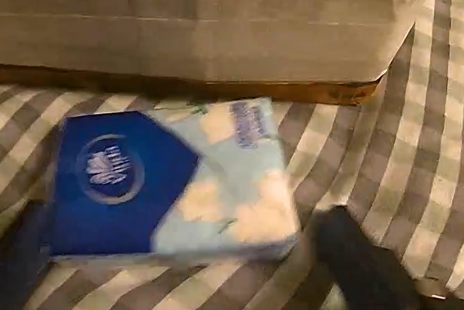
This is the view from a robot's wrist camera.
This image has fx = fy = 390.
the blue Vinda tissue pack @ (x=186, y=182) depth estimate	10.6 cm.
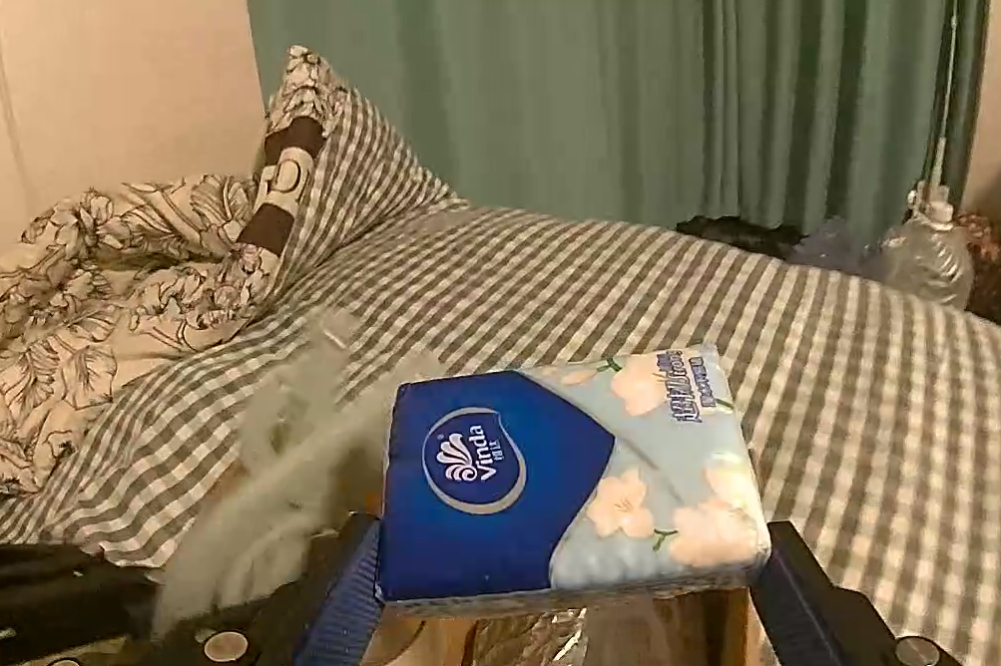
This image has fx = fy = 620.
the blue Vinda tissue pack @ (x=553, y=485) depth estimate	11.0 cm.
